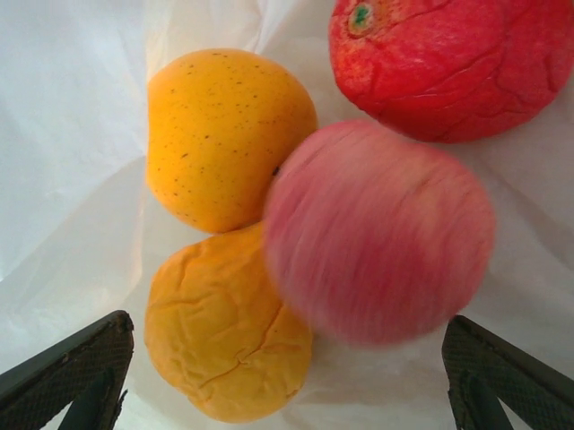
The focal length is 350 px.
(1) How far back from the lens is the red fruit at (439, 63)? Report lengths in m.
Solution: 0.083
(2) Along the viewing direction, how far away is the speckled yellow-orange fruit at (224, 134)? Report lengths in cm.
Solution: 11.9
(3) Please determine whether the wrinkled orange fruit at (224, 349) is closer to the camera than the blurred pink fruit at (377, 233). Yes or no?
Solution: no
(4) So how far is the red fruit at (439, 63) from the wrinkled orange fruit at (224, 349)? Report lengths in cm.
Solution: 9.9
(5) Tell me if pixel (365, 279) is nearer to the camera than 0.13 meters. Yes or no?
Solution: yes
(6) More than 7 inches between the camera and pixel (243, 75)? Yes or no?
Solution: no
